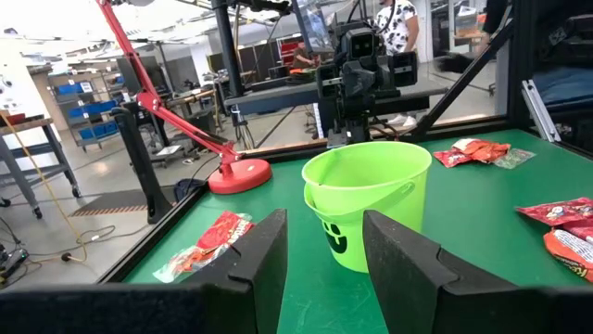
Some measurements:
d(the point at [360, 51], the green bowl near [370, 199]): 14.6 in
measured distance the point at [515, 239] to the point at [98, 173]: 216.2 in
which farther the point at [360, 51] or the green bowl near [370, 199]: the point at [360, 51]
